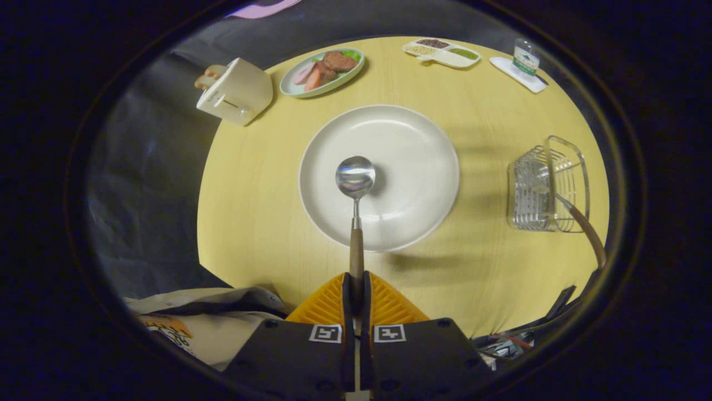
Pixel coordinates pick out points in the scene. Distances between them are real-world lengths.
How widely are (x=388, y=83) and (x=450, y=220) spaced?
294 mm

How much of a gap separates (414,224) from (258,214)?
277 millimetres

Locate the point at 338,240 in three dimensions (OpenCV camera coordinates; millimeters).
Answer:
(-28, 48, 226)

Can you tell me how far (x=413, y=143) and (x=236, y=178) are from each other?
38.3 centimetres

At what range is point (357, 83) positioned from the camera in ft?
0.917

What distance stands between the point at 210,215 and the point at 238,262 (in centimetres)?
19.5

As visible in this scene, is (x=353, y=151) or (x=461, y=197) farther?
(x=353, y=151)

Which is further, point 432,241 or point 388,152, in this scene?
point 388,152

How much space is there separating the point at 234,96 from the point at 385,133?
13.66 inches

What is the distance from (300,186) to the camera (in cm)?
24.5

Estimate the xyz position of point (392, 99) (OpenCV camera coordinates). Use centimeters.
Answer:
(5.5, -20.8, 25.2)

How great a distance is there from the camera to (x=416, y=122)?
216 mm

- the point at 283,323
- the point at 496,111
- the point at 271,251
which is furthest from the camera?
the point at 271,251

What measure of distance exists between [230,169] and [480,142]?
1.714ft

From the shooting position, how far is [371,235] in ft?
0.764

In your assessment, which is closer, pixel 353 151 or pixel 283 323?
pixel 283 323

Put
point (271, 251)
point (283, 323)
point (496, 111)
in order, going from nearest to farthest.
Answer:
point (283, 323) < point (496, 111) < point (271, 251)

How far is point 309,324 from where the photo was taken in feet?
0.215

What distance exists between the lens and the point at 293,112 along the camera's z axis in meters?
0.316

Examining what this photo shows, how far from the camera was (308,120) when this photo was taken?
29.9 centimetres

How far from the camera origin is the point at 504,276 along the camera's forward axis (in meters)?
0.176

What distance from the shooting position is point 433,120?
0.228 meters

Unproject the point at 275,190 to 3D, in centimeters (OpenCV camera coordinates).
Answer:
(-15.2, -3.6, 30.1)
